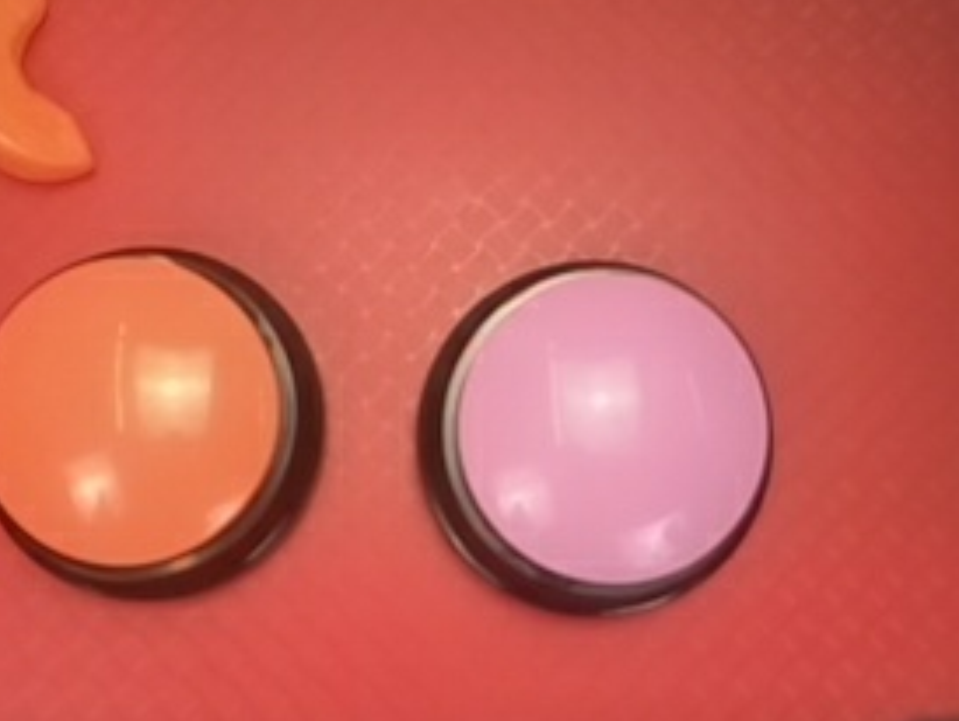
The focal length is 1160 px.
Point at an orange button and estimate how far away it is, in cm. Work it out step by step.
Position in the image: (138, 418)
Edges: (145, 253), (145, 589)
Span in the image = 589 − 253 = 336 px
Real span ≈ 7.9 cm
Depth = focal length × real span / span in the image = 1160 × 7.9 / 336 = 27.3 cm
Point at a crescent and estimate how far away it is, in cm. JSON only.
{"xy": [12, 78], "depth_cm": 29.1}
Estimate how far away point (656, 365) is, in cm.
27.4
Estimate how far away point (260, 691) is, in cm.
29.1
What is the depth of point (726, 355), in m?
0.276
